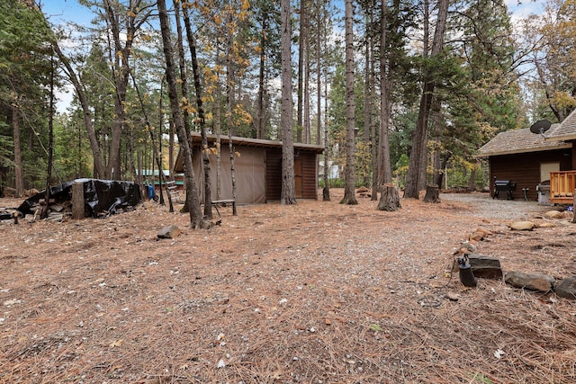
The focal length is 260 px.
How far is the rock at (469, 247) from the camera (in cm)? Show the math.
Edges: (459, 248), (477, 248)
Physical size ≈ 21.3 cm
Apparent size = 477 - 459 = 18 px
Distance from the camera = focal length · physical size / apparent size = 260 · 21.3 / 18 = 307.7 cm
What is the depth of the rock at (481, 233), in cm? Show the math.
Edges: (469, 240), (488, 229)
Physical size ≈ 31.9 cm
Apparent size = √((488 - 469)² + (240 - 229)²) = 22 px
Distance from the camera = focal length · physical size / apparent size = 260 · 31.9 / 22 = 377.0 cm
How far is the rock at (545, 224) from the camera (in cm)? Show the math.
Edges: (536, 225), (555, 224)
Physical size ≈ 33.8 cm
Apparent size = √((555 - 536)² + (225 - 224)²) = 19 px
Distance from the camera = focal length · physical size / apparent size = 260 · 33.8 / 19 = 462.5 cm
